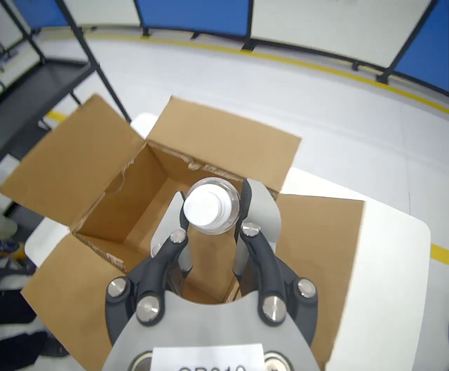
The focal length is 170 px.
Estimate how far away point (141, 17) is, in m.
2.100
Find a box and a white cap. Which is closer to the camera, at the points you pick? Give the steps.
Box: at (109, 183), depth ≈ 33.6 cm
White cap: at (208, 208), depth ≈ 9.6 cm
Comparison: 9.6 < 33.6
Closer: white cap
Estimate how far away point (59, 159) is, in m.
0.277
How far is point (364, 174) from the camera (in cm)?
118.7
